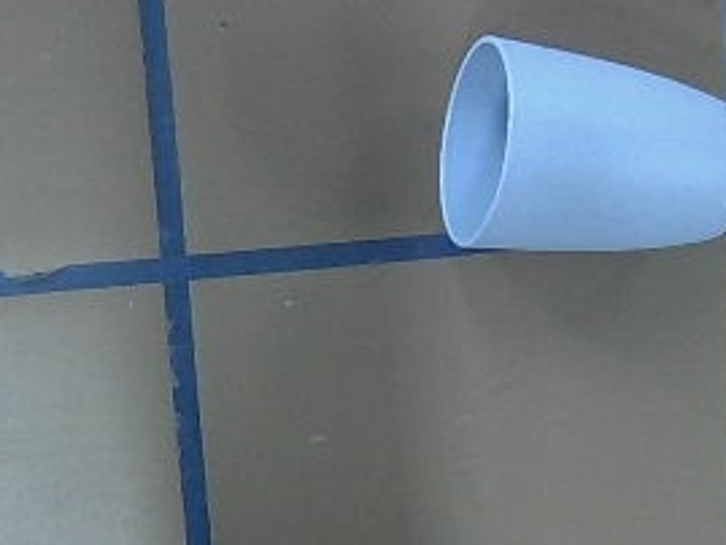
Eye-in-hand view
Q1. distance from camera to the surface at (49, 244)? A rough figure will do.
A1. About 0.49 metres.

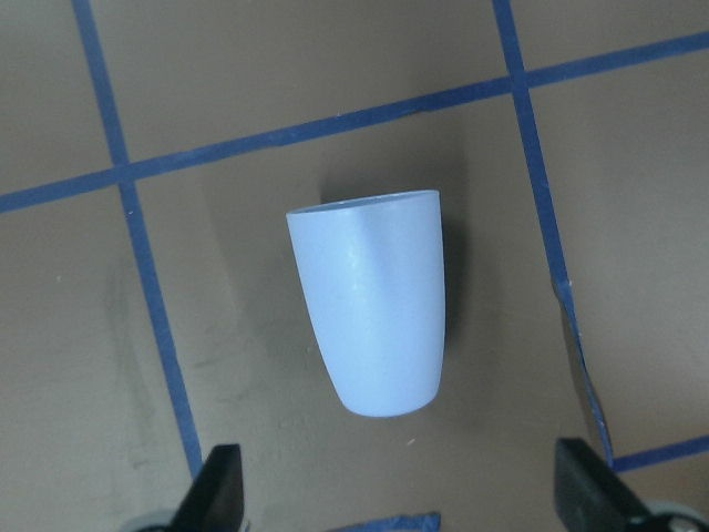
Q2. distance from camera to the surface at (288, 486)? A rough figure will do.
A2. About 0.31 metres.

